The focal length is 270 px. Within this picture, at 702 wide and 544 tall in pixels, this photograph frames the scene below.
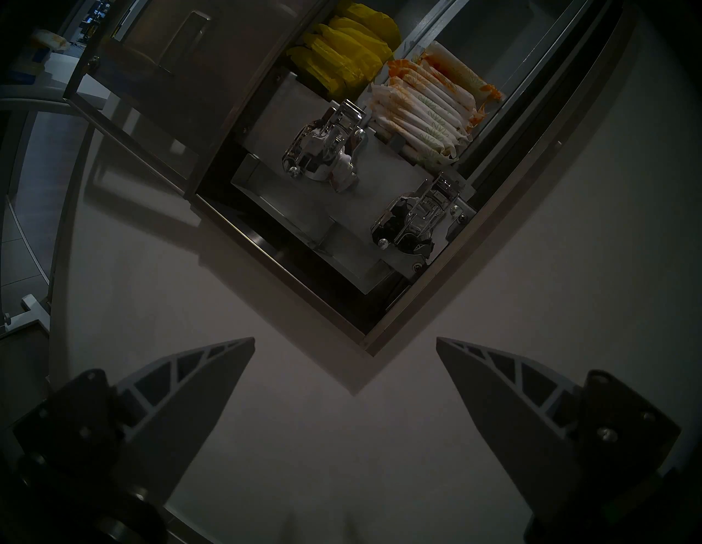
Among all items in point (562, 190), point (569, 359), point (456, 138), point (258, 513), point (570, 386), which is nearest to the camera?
point (570, 386)

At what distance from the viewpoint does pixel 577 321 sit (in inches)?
12.03

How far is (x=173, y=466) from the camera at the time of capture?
60 mm

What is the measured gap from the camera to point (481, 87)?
0.24 meters

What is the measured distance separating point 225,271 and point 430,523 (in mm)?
590

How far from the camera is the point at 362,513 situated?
439mm

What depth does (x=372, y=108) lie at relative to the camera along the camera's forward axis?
0.27 meters

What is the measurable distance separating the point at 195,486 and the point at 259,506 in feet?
0.53

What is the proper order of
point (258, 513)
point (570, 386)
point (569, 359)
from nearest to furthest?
point (570, 386) → point (569, 359) → point (258, 513)

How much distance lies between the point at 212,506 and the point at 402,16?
3.165ft

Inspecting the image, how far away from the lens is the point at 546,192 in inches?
11.23

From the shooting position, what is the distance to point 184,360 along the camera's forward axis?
75 mm

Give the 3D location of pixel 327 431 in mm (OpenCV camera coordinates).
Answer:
(-31, 260, 408)

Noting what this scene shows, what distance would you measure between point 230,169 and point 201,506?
0.76 metres

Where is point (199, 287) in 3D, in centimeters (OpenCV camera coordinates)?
(-22.6, 2.8, 39.7)

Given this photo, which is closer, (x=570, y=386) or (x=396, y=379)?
(x=570, y=386)

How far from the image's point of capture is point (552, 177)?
0.28 m

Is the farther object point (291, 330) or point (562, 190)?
point (291, 330)

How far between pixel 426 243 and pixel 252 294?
254 millimetres

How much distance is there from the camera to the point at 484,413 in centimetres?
7.5

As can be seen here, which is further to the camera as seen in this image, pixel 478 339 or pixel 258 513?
pixel 258 513

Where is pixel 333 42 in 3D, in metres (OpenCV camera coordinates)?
(-0.014, -0.249, 0.261)

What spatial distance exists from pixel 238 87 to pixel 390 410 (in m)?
0.47
